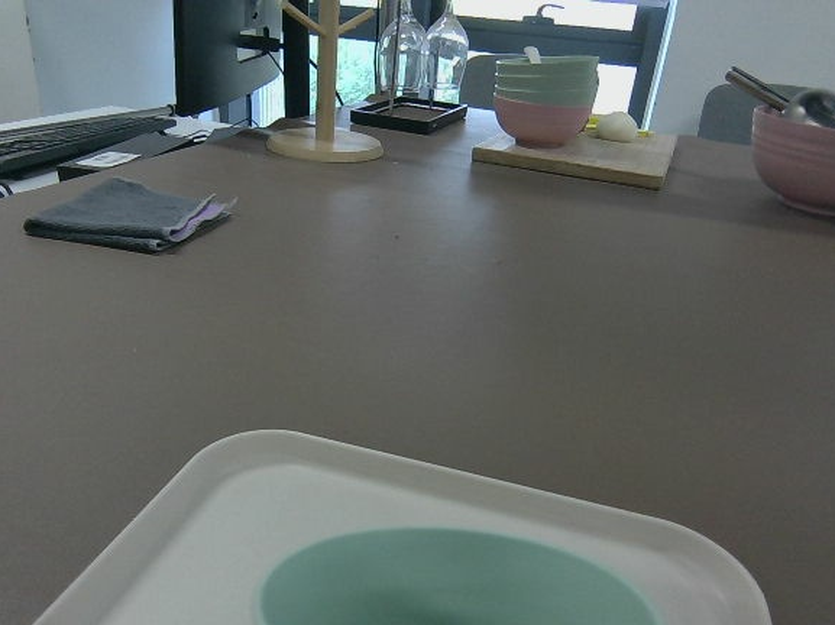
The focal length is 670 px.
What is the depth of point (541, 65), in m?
0.815
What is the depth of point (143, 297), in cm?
43.3
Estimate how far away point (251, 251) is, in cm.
52.0
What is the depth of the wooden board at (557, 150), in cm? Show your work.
Physical size: about 24.1 cm
Opposite edges: (479, 143), (669, 162)
Size in pixels = sqrt((669 - 479)^2 + (162 - 143)^2) = 191 px
Depth = focal length * physical size / size in pixels = 670 * 24.1 / 191 = 84.5 cm
